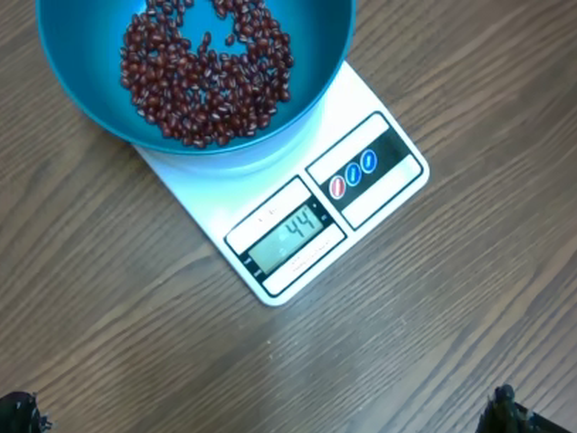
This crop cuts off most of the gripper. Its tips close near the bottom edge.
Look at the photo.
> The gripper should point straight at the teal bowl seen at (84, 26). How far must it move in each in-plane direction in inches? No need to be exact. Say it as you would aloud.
left: four inches; up: three inches
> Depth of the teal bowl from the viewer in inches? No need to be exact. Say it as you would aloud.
eleven inches
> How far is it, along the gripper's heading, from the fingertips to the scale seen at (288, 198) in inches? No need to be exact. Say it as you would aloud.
nine inches
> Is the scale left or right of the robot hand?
right
